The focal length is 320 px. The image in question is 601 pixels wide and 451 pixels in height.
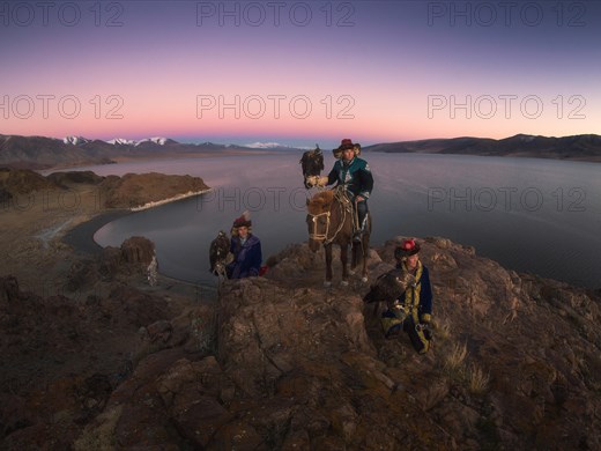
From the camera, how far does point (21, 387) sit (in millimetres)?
7653

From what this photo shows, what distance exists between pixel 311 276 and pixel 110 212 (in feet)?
152

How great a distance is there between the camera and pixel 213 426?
3.73 metres

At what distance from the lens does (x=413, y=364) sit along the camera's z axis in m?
5.29

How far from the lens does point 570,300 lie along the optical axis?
12752mm

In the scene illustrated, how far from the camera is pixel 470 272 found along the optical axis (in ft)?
35.2

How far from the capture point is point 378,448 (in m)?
3.49

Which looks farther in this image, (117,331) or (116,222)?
(116,222)

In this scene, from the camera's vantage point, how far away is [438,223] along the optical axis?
35056 millimetres

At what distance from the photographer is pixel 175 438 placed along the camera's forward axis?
12.3 feet

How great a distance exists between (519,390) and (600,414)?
133 cm

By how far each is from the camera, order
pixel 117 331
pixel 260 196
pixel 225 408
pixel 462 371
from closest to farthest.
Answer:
pixel 225 408
pixel 462 371
pixel 117 331
pixel 260 196

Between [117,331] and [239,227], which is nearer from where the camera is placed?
[239,227]

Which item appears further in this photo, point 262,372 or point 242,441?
point 262,372

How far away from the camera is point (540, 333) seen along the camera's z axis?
9.15 meters

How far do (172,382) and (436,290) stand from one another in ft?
23.2

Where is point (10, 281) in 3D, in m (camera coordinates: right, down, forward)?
(-10.63, 2.07, 12.13)

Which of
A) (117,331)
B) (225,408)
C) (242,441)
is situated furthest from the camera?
(117,331)

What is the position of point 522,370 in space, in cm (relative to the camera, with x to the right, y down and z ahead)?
(378, 246, 534)

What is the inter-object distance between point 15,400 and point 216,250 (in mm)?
4487

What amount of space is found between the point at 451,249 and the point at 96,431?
1324 cm

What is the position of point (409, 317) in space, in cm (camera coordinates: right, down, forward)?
(199, 167, 577)

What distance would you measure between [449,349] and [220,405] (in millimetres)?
4144
